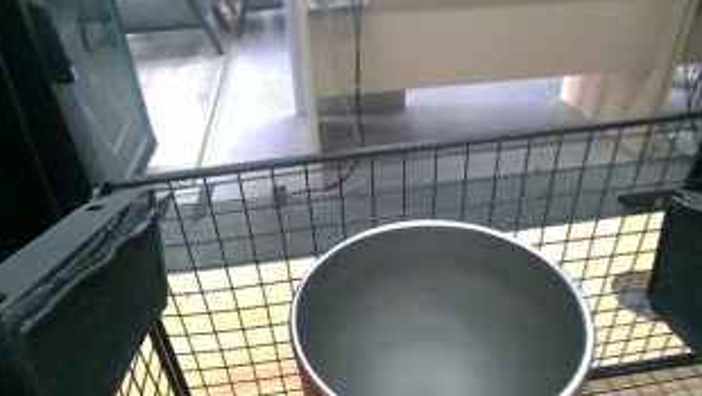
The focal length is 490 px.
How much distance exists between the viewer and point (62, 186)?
3.841 feet

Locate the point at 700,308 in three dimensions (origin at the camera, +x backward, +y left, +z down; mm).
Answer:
(-72, -52, 16)

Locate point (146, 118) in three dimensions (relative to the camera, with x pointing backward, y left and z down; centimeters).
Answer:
(-177.4, 73.8, -28.6)

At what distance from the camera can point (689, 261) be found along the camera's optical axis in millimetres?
73

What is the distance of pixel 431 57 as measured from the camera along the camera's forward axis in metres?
1.468

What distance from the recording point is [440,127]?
206.2 cm

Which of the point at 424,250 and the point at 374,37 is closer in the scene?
the point at 424,250

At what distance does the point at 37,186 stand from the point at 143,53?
7.241 ft

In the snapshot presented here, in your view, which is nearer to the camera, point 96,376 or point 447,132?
point 96,376

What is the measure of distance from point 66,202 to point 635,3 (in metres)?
1.675

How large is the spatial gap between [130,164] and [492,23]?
1.229 meters

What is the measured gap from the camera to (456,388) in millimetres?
176

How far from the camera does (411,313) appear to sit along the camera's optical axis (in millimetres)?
183

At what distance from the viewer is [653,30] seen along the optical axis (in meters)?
1.510

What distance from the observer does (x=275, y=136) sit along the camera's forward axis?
198.5cm

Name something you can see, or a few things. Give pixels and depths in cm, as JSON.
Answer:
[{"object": "basket", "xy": [420, 168], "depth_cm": 158.3}, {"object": "red cup", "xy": [442, 351], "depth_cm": 18.0}]

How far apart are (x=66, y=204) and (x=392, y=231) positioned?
4.047 feet

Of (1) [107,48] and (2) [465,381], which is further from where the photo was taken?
(1) [107,48]
